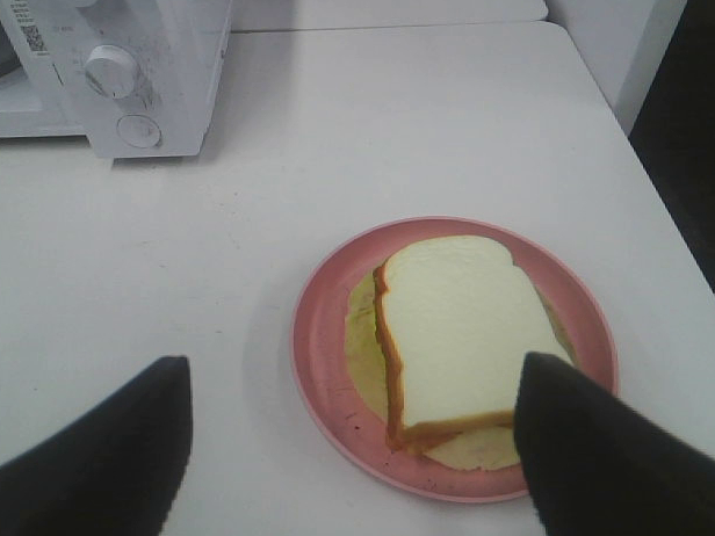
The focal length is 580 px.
Operator: Are the camera and the spot at pixel column 174, row 486 separated by more than 2.5 inches? Yes or no?
Robot: yes
Operator: If I'm looking through this camera, how far away is the spot at pixel column 297, row 492? Reply in plain English.
Robot: It's 13.8 inches away.
Operator: At what distance from the camera does the spot at pixel column 478, row 106 appear? Reply in plain English.
Robot: Approximately 23.2 inches.
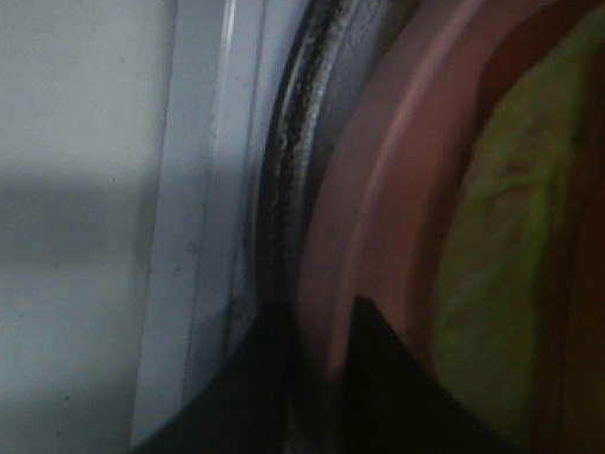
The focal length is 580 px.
Operator: Are the camera and the spot at pixel column 314, row 283 separated by more than 8.5 inches? Yes or no?
Robot: no
Operator: If I'm looking through this camera, how far away is the spot at pixel column 43, row 276? Reply in plain English.
Robot: It's 6.1 inches away.
Operator: At what distance from the camera does the spot at pixel column 301, row 213 appear? Reply in plain English.
Robot: Approximately 5.0 inches.
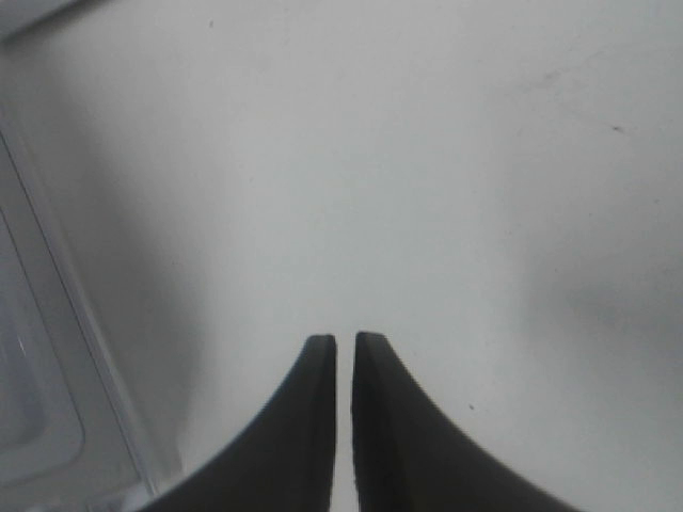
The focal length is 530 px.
Operator: Are the camera and the spot at pixel column 439, row 393 separated by more than 6 inches? Yes or no?
Robot: yes
Operator: If I'm looking through this camera, how far away is the spot at pixel column 117, row 179? Reply in plain English.
Robot: It's 12.7 inches away.
Operator: At what distance from the camera does the spot at pixel column 665, row 266 appear? Reply in plain English.
Robot: Approximately 7.4 inches.
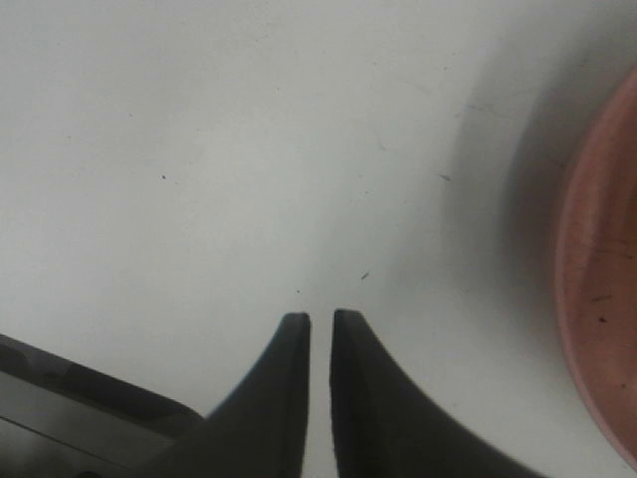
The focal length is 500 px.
Operator: Are the camera and the spot at pixel column 631, row 353 separated by more than 10 inches? Yes or no?
Robot: no
Operator: If I'm looking through this camera, how far away is the spot at pixel column 320, row 301? Reply in plain English.
Robot: It's 8.7 inches away.
Operator: At what distance from the camera does the spot at pixel column 205, row 175 appear? Reply in plain English.
Robot: Approximately 8.7 inches.
